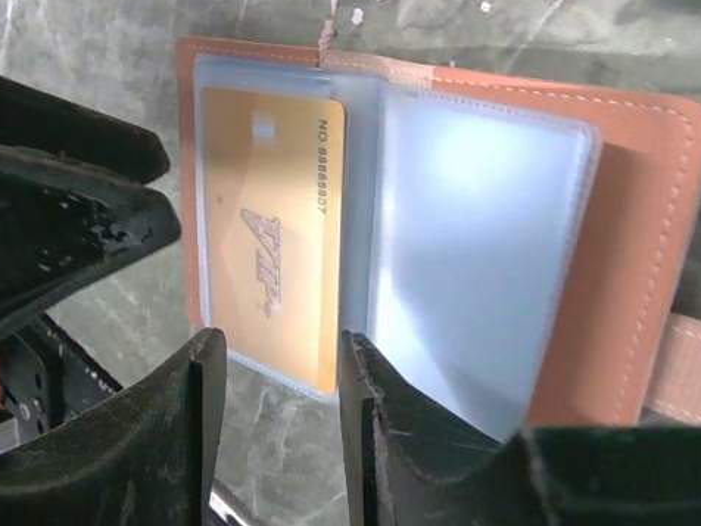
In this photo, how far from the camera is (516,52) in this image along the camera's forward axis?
0.144 metres

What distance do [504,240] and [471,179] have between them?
15mm

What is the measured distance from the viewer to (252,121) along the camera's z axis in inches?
7.00

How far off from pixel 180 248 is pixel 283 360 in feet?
0.236

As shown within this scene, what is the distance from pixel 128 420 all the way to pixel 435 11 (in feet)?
0.382

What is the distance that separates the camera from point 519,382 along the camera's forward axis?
0.468 ft

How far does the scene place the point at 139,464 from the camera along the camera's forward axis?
0.238 feet

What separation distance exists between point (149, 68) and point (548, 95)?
150mm

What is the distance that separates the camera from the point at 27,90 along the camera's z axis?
6.38 inches

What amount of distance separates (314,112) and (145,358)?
0.165 m

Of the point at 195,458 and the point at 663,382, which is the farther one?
the point at 663,382

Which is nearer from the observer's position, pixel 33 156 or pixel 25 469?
pixel 25 469

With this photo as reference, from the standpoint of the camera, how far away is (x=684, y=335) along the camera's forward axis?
137 millimetres

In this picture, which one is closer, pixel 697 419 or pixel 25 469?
pixel 25 469

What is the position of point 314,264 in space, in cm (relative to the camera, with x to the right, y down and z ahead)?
(-1.0, 0.0, 17.9)

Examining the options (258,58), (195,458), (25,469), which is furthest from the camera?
(258,58)

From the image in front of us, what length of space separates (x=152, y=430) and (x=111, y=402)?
1.6cm

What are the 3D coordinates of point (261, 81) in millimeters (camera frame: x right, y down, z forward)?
(-24, -49, 172)

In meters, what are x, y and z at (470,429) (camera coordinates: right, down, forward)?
(0.016, 0.022, 0.087)

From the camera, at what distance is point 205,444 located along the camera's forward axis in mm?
114

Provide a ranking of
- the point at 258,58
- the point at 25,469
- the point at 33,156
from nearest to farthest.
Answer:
the point at 25,469, the point at 33,156, the point at 258,58

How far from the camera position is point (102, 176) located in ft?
0.441

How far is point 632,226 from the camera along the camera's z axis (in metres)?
0.129
